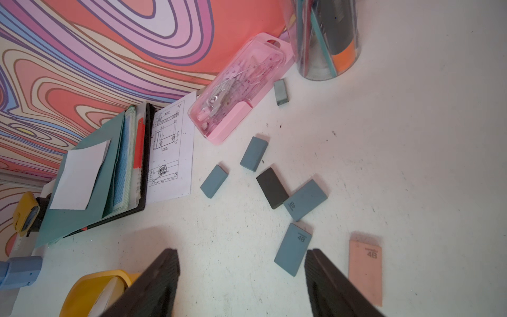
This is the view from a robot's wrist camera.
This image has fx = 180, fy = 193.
fingertips → the pink case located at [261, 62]: 29.7 cm
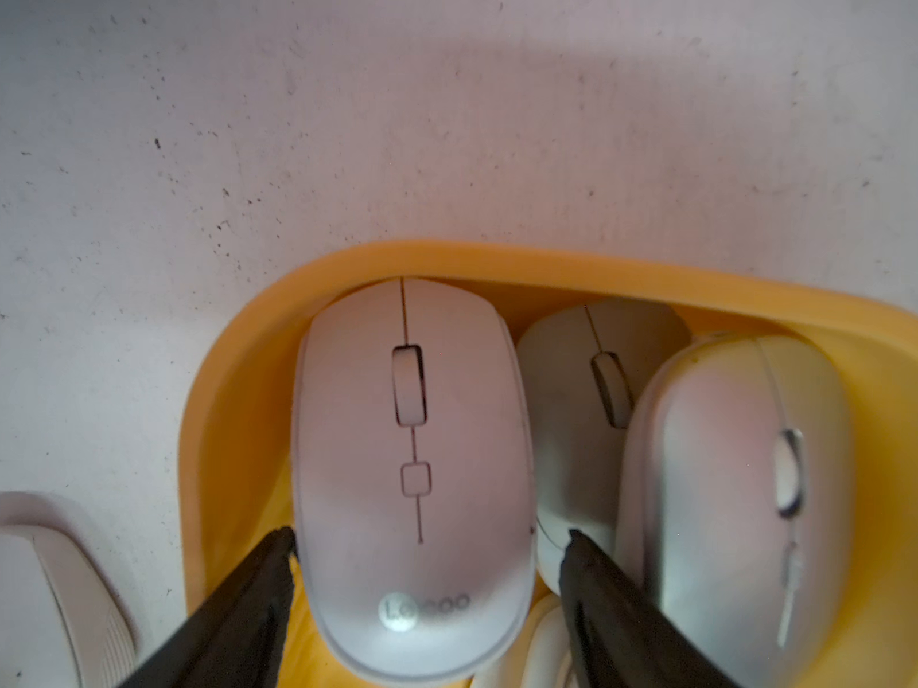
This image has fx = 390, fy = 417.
fingertips → the white mouse located at [739, 476]: 7.1 cm
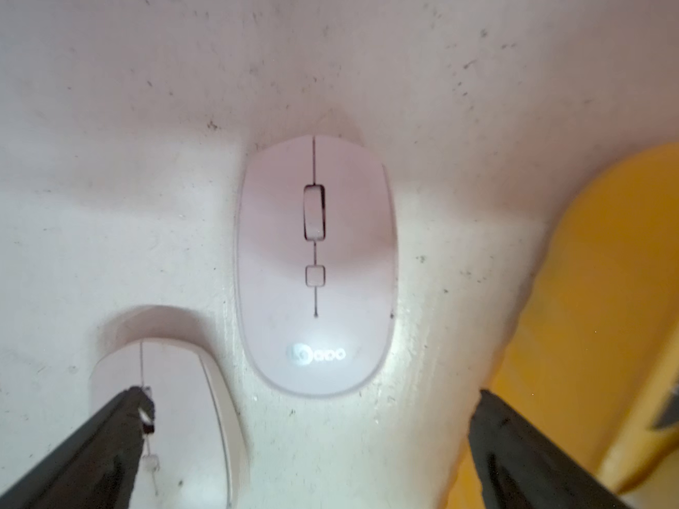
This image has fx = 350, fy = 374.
fingertips → the white mouse located at [191, 477]: 8.1 cm
